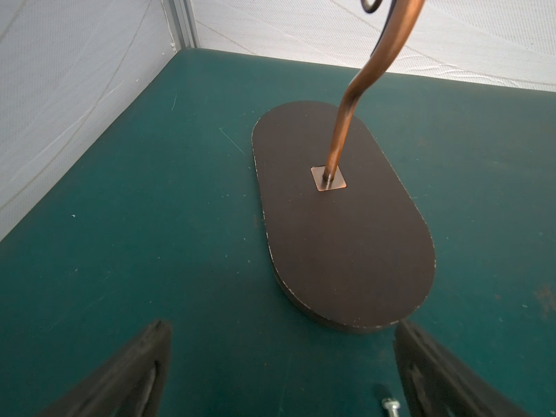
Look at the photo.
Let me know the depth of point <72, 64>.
Roughly 247 millimeters from the viewpoint.

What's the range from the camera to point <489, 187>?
I'd estimate 209 millimeters.

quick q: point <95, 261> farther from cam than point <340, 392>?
Yes

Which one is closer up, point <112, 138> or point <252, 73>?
Point <112, 138>, it seems.

